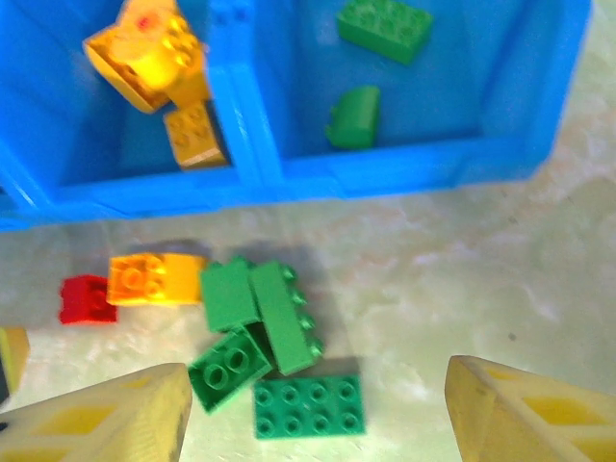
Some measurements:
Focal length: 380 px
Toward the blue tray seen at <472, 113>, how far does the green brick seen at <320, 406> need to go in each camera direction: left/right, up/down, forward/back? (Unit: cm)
right: 10.7, up: 18.1, forward: 4.8
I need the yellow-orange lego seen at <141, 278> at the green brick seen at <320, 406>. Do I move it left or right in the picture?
right
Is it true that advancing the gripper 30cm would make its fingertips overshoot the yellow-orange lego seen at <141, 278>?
yep
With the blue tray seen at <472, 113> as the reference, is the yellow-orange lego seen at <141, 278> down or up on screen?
down
